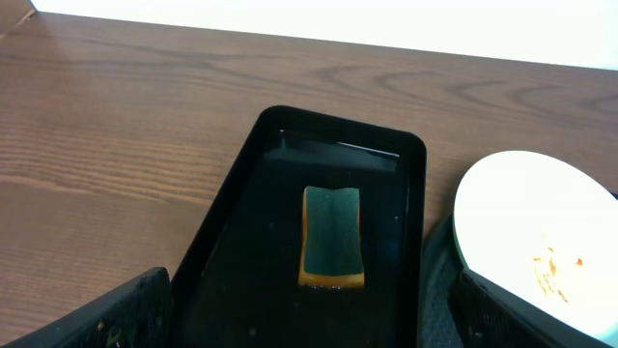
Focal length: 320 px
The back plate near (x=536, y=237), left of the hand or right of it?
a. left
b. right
b
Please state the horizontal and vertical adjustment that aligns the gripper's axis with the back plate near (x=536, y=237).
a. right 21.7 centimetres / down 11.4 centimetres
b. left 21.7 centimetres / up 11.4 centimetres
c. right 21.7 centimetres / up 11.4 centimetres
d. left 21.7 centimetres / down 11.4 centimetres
a
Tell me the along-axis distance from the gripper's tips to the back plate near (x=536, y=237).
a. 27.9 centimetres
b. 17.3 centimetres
b
